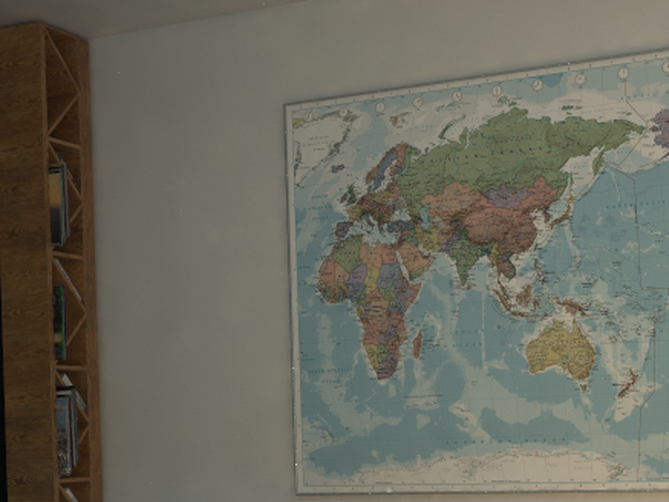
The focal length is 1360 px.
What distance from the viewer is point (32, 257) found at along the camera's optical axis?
24.5 feet

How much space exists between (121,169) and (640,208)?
118 inches

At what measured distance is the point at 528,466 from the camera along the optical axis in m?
6.49

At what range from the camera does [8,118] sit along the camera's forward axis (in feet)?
25.1

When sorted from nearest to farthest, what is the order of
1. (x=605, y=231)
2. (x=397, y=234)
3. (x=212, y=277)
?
1. (x=605, y=231)
2. (x=397, y=234)
3. (x=212, y=277)

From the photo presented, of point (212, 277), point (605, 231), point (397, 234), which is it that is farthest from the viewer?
point (212, 277)

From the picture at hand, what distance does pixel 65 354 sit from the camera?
7367mm

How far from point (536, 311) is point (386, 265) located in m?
0.85

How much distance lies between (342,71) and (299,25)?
366 millimetres

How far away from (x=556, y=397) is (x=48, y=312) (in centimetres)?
278

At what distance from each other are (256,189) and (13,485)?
6.83 feet

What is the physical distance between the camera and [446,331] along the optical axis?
6770 millimetres

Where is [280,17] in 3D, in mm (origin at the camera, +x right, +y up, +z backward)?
(-275, 1215, -7431)

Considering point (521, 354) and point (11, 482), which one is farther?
point (11, 482)

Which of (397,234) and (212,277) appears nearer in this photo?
(397,234)

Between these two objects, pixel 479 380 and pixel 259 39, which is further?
pixel 259 39

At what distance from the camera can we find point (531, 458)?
649cm

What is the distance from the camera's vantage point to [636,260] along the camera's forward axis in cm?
636

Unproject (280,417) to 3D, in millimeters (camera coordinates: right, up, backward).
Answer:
(-286, -879, -7179)

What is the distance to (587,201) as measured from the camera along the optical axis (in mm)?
6506

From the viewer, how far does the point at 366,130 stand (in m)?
7.10

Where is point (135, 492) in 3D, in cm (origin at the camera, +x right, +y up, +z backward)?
(-111, -135, -756)

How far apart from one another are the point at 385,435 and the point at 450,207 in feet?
3.93
